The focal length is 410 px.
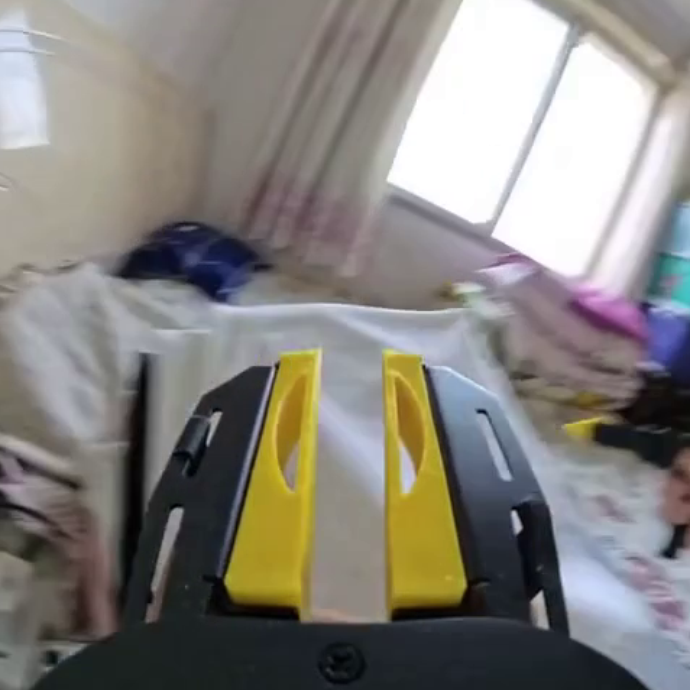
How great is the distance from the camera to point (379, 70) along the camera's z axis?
1.738 m

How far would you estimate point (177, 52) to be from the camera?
125.8 cm

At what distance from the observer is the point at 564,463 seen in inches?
49.92

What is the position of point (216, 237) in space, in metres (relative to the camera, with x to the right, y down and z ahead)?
(-0.581, -0.482, 1.744)

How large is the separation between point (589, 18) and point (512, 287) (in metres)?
2.028

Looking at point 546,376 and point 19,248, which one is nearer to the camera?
point 19,248

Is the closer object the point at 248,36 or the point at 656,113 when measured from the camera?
the point at 248,36

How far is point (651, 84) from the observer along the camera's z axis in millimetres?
2009

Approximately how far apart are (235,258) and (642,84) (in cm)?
295.8

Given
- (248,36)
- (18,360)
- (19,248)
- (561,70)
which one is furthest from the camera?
(561,70)

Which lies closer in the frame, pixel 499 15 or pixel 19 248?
pixel 19 248

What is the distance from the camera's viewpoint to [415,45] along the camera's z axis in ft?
5.574

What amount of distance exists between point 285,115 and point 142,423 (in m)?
1.868

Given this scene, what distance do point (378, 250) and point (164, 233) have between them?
3.775ft

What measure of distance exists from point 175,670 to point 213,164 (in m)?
2.192

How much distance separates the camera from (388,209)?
2.123 metres

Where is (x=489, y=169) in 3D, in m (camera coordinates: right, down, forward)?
(0.870, -1.053, 2.227)

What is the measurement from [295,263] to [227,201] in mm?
494

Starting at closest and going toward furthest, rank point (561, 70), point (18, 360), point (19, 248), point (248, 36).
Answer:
point (18, 360) < point (19, 248) < point (248, 36) < point (561, 70)

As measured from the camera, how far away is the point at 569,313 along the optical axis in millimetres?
1619

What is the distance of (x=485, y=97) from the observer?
2.049m

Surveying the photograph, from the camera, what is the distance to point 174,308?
123.3 cm

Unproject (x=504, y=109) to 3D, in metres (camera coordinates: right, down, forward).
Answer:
(0.950, -1.409, 2.085)
